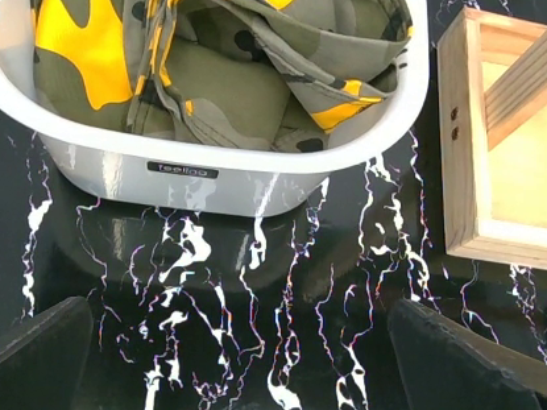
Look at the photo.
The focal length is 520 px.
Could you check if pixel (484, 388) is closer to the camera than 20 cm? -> yes
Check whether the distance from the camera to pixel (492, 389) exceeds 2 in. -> yes
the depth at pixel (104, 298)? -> roughly 38.5 cm
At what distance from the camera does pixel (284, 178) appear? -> roughly 33.5 cm
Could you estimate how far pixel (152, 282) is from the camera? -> roughly 39.8 cm
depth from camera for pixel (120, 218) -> roughly 41.4 cm
